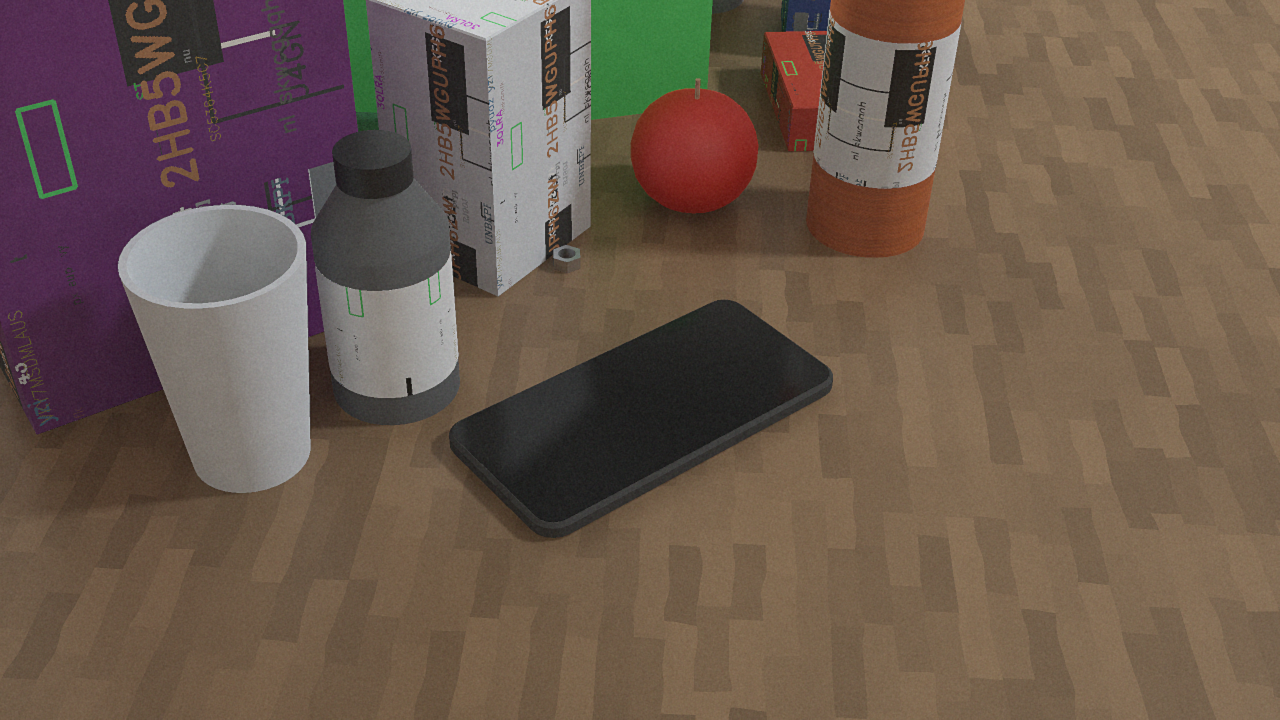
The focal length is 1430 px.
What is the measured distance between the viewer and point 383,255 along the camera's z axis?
1.807 ft

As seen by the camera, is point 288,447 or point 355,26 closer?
point 288,447

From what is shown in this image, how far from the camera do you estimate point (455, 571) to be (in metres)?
0.538

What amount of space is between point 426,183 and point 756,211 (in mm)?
176

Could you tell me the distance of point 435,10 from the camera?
611mm

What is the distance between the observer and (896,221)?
2.282ft

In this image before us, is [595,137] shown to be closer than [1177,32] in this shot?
Yes

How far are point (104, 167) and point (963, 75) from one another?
0.517 meters

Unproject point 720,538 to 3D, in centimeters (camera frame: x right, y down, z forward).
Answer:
(3.1, 6.9, 55.5)

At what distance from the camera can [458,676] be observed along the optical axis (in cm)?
50.0

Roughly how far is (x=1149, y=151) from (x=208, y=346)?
1.746 ft

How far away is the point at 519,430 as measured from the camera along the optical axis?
0.589 metres

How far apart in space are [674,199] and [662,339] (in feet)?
0.330

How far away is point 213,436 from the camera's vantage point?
0.546 m

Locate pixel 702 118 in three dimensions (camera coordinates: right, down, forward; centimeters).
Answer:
(3.0, -11.7, 69.7)

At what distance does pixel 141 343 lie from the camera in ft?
1.957

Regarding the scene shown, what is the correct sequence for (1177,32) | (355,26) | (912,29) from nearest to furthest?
(912,29)
(355,26)
(1177,32)

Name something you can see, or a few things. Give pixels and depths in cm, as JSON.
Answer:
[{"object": "bottle", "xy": [385, 285], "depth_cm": 55.7}, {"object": "nut", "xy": [566, 259], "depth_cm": 68.8}]
